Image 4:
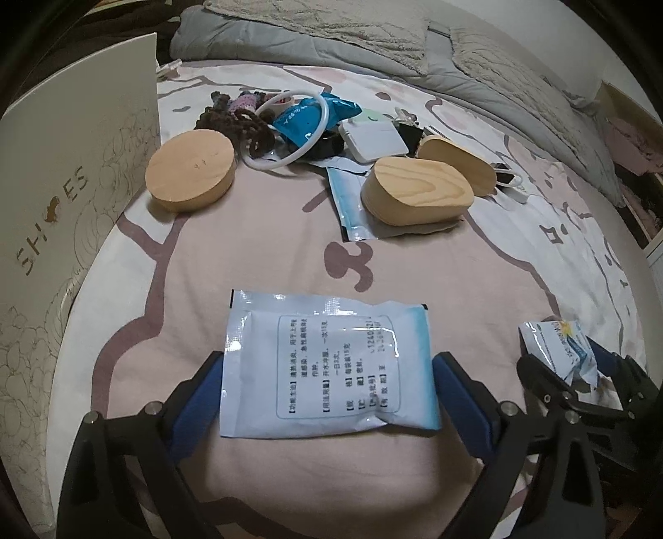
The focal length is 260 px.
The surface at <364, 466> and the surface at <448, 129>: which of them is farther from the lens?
the surface at <448, 129>
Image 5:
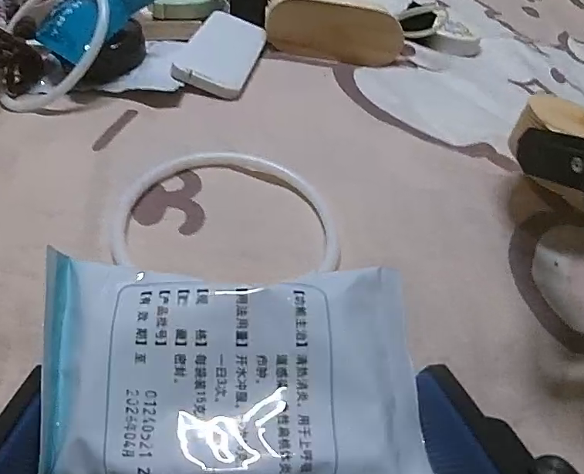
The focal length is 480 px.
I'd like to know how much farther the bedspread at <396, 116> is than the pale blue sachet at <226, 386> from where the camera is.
about 0.142 m
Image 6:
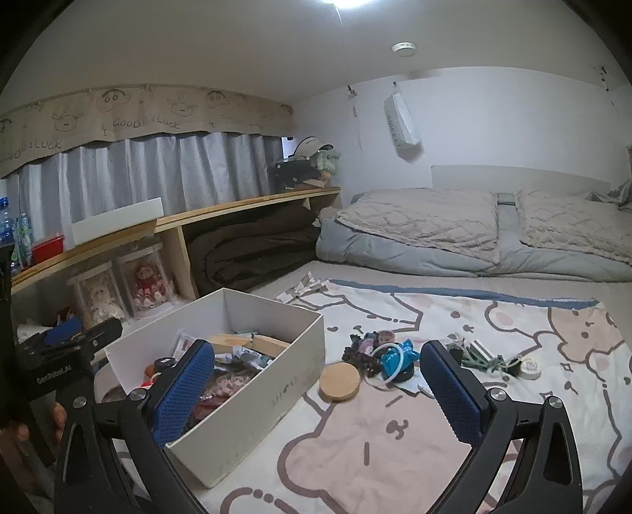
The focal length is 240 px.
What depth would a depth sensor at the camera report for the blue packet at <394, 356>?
about 0.379 m
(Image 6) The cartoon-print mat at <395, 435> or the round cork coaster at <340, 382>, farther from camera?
the round cork coaster
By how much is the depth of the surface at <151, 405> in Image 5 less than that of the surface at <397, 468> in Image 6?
0.114 m
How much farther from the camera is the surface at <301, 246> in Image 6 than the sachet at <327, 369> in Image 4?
0.888 m
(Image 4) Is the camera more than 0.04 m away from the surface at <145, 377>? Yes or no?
yes
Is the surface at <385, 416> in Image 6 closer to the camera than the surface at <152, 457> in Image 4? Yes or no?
no
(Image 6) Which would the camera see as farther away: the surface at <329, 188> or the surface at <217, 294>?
the surface at <329, 188>
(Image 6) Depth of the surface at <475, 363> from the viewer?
about 0.340 m
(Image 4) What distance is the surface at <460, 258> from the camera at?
about 0.157 m
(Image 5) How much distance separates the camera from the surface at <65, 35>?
about 0.212 m
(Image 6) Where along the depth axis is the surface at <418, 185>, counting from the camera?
about 1.176 m
